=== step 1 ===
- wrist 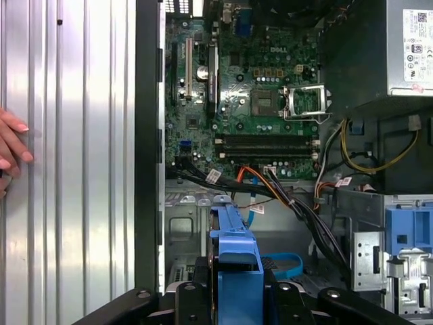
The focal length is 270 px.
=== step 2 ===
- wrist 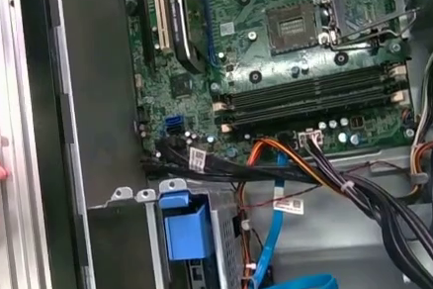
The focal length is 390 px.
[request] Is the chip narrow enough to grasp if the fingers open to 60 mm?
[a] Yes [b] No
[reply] a
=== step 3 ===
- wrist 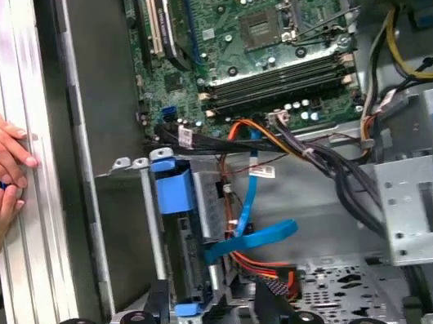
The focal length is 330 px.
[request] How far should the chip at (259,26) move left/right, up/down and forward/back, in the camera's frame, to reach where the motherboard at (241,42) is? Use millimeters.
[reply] 19 mm to the left / 16 mm down / 7 mm forward
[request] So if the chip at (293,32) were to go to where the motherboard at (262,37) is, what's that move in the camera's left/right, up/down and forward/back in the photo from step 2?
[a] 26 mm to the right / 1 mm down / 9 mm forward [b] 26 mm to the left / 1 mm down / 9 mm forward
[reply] b
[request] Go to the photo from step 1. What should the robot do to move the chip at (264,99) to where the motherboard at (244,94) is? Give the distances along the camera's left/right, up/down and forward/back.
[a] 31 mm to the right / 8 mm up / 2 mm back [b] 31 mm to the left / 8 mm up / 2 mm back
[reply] b
